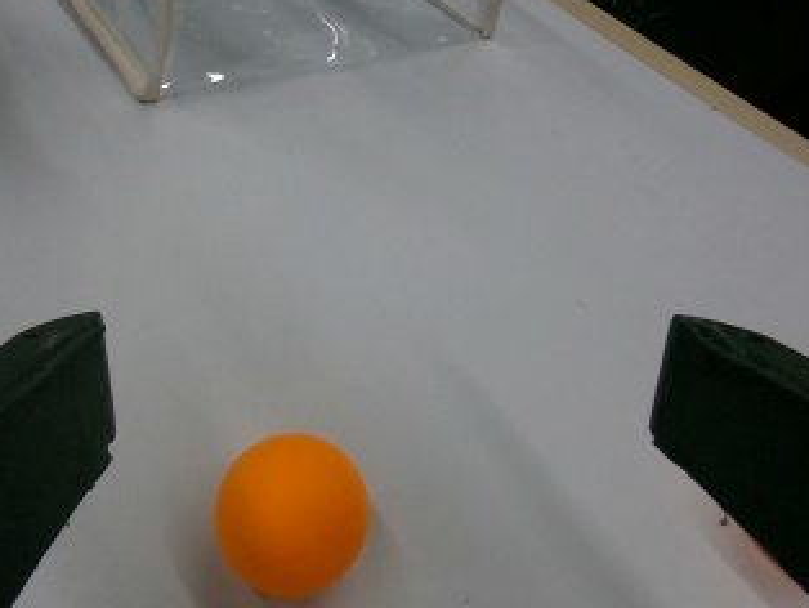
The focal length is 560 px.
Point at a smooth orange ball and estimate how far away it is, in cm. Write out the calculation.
Location: (295, 495)
Edge pixels: (217, 515), (369, 515)
Size in pixels = 369 - 217 = 152 px
Actual size ≈ 3.8 cm
Distance from the camera = focal length · actual size / size in pixels = 560 · 3.8 / 152 = 14.0 cm
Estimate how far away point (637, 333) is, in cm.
23.5
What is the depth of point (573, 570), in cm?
17.0
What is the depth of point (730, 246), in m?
0.283
